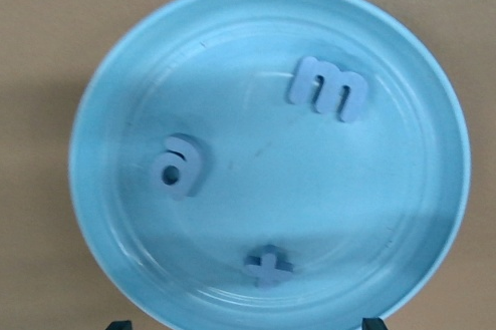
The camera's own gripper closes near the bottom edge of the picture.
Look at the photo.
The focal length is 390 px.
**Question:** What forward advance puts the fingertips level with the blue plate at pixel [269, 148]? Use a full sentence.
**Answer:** Measured along the approach axis, the fingertips are short of the blue plate by 5.0 cm.

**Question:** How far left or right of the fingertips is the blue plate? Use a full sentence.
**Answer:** To line the gripper up with the blue plate, it needs to move 0.9 cm right.

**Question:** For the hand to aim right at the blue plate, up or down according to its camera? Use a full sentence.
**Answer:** For pointing at the blue plate, the required shift in the wrist image is up.

